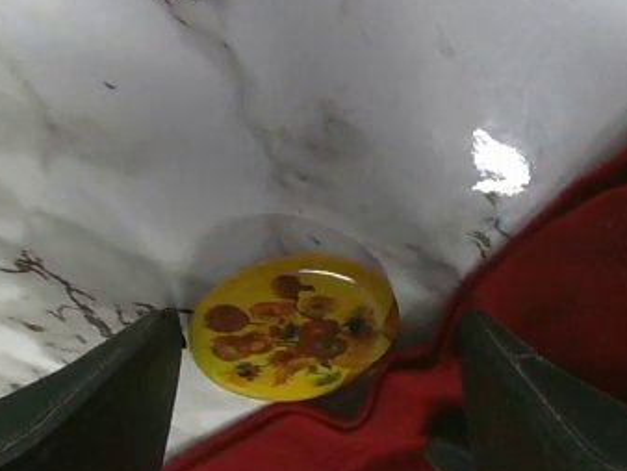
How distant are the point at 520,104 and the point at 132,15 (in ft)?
0.22

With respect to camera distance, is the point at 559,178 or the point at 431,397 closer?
the point at 559,178

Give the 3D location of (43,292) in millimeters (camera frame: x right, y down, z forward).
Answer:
(-55, 12, 151)

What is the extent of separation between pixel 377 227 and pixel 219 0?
0.05 m

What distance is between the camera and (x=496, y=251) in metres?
0.15

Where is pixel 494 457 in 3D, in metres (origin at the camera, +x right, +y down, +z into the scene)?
(0.030, 0.036, 0.118)

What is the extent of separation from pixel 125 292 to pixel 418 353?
6.5cm

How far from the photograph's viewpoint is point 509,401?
10.5cm

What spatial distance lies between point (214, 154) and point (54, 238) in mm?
37

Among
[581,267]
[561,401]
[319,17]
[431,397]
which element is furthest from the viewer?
[431,397]

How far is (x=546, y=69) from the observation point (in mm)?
124

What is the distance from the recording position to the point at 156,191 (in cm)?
13.7

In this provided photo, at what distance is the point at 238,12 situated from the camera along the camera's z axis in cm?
11.7

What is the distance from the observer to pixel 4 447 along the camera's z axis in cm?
8.2

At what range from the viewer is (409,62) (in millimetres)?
123

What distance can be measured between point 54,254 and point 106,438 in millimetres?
51

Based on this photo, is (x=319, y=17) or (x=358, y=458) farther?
(x=358, y=458)

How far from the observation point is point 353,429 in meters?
0.17

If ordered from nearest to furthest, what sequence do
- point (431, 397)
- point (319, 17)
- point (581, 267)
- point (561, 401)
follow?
point (561, 401) → point (319, 17) → point (581, 267) → point (431, 397)

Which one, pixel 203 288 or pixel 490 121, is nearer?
pixel 490 121

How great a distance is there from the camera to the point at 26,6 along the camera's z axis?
116 mm

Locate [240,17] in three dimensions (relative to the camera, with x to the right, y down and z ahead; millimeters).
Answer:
(-12, -35, 118)
